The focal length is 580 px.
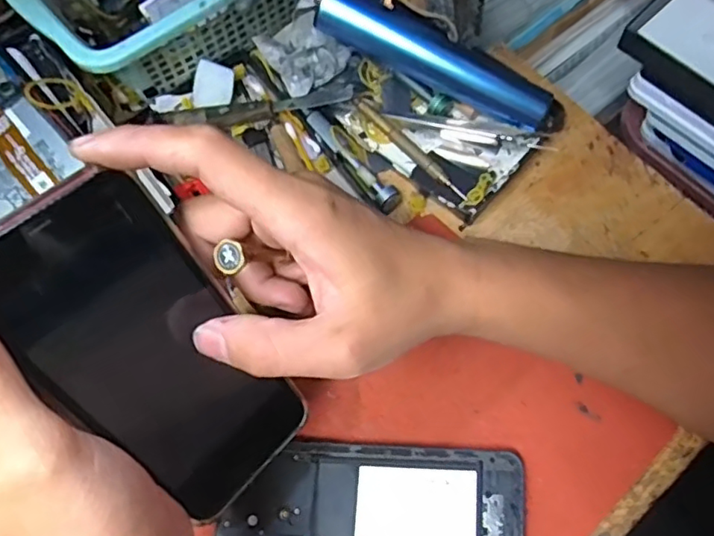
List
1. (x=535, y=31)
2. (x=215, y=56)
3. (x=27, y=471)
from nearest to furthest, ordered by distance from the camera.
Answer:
1. (x=27, y=471)
2. (x=215, y=56)
3. (x=535, y=31)

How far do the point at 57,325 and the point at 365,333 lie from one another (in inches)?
4.41

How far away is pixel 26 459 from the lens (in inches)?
7.00

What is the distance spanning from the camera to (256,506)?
0.317m

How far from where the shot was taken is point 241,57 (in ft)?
1.392

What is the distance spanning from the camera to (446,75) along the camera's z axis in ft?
1.217

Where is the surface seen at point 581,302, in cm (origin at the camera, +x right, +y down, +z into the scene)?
(10.4, 1.6, 25.7)

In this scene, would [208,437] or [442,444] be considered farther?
[442,444]

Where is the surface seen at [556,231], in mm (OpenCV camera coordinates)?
(130, -23, 367)

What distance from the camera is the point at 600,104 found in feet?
1.605

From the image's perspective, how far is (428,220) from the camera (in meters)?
0.379

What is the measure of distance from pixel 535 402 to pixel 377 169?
0.184 metres

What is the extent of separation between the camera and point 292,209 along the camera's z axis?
0.231m

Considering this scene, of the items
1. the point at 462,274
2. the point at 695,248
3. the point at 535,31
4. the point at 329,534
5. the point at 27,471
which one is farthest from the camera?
the point at 535,31

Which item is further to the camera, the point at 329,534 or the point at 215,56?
the point at 215,56

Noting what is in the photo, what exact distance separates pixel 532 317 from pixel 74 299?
187mm

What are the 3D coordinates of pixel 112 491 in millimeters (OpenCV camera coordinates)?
(-77, 72, 190)

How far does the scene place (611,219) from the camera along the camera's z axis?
36.3 centimetres

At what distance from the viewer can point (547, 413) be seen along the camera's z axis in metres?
0.319

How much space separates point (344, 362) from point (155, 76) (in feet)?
0.866

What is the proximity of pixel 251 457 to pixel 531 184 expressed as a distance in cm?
24.2

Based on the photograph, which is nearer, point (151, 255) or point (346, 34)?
point (151, 255)

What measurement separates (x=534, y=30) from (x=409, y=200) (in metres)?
0.271
